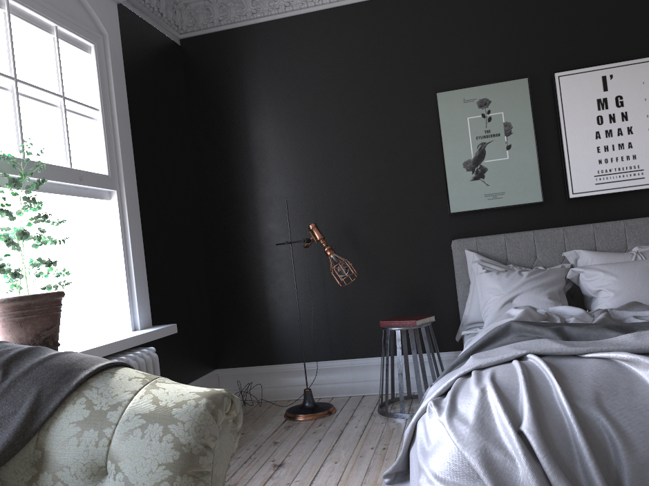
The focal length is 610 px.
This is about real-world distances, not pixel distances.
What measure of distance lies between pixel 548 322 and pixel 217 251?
337 cm

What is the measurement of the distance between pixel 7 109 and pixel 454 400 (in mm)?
2780

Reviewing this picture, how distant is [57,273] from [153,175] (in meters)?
1.93

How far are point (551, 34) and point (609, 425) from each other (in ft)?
12.3

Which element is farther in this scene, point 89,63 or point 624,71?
point 624,71

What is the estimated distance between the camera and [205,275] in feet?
19.2

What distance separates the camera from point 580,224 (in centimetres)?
515

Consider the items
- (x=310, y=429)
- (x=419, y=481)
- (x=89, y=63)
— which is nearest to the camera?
(x=419, y=481)

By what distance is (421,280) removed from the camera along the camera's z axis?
5.43 meters

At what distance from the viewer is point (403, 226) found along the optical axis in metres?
5.46

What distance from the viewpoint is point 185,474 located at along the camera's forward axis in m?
1.51

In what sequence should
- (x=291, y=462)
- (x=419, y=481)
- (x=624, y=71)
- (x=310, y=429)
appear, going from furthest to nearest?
(x=624, y=71)
(x=310, y=429)
(x=291, y=462)
(x=419, y=481)

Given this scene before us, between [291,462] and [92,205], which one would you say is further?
[92,205]

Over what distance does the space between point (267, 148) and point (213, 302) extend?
1552 mm

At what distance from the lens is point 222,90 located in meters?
5.81

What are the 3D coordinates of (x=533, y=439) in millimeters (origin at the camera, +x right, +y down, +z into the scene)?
(840, 789, 2467)

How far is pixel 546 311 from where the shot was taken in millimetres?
3984

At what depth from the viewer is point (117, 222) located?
13.9ft

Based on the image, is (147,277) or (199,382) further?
(199,382)

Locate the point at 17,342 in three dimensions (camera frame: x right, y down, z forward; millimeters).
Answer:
(-1522, 495, 3011)

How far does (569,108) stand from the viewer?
5.12m

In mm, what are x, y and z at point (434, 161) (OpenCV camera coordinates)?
(964, -719, 5403)

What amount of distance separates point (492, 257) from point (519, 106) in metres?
1.30
